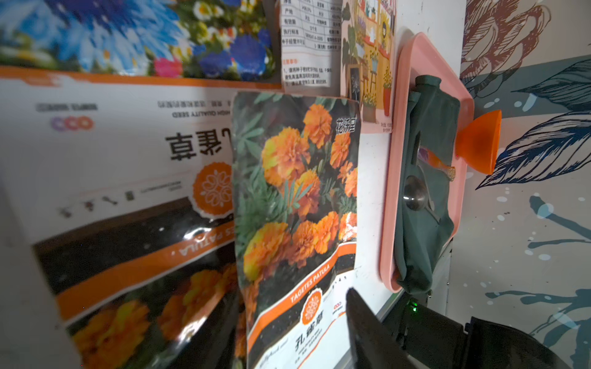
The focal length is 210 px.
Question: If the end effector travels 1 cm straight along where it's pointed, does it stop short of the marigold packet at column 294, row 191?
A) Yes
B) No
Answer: A

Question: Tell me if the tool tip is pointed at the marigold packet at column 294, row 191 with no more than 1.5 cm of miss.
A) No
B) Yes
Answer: A

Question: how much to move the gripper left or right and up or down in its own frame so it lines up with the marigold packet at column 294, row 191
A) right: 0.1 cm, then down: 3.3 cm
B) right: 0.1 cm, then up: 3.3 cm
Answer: B

